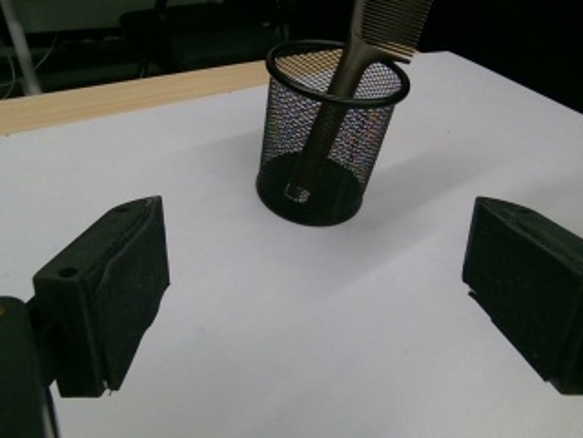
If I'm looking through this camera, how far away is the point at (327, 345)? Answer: About 215 millimeters.
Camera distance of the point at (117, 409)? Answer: I'd say 176 millimeters.
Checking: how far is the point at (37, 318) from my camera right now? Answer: It's about 65 millimeters away.
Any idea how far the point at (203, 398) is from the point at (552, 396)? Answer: Around 186 millimeters, point to point.
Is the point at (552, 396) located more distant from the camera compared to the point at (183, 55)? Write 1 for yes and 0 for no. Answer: 0
